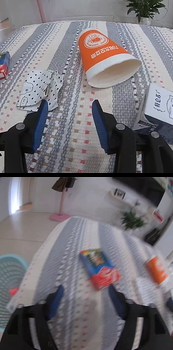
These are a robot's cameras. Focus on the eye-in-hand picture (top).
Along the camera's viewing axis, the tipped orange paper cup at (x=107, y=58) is 16.9 centimeters out.
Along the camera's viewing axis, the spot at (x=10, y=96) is 18.5 centimeters out.
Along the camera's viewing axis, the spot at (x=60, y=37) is 32.1 centimeters out.
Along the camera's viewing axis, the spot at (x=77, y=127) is 15.4 centimeters out.
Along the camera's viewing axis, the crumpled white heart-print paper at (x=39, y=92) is 18.5 centimeters out.
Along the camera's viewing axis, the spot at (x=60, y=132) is 14.9 centimeters out.
